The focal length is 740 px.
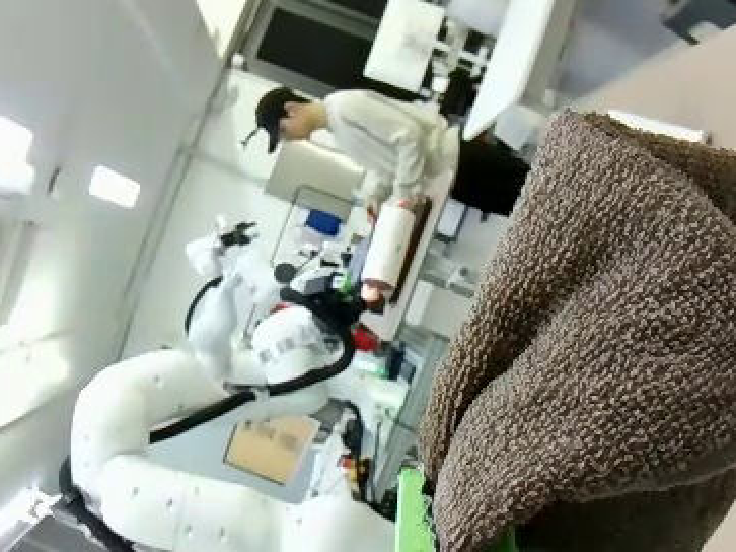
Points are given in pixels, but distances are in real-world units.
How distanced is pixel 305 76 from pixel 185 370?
5342mm

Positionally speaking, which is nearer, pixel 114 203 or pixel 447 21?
pixel 114 203

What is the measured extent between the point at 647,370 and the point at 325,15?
6.219 m

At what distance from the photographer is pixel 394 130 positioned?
7.911 feet

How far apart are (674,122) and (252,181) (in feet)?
17.150

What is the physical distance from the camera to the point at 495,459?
0.398ft

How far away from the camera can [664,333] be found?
0.116 meters

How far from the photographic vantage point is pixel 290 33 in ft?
19.736

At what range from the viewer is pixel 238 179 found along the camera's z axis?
19.050 feet

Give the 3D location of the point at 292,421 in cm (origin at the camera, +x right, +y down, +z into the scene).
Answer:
(-32.4, 63.6, 319.0)

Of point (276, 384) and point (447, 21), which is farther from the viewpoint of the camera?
point (447, 21)

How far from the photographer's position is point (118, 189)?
4.544 metres

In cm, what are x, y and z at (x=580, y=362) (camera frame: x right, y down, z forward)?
(3.6, 1.4, 12.1)

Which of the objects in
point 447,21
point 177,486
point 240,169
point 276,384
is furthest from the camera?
point 240,169

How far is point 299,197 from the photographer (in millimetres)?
5978

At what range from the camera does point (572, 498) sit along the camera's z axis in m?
0.114

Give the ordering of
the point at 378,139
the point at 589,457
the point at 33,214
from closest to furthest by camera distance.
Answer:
the point at 589,457 < the point at 378,139 < the point at 33,214

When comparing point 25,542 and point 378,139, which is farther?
point 25,542

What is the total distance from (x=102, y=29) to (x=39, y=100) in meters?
0.670

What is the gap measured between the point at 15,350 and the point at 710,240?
4063 millimetres

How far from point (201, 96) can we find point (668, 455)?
5.913m

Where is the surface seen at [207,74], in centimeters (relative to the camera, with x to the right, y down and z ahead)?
(-125.6, -161.6, 565.9)

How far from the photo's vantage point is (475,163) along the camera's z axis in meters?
2.564
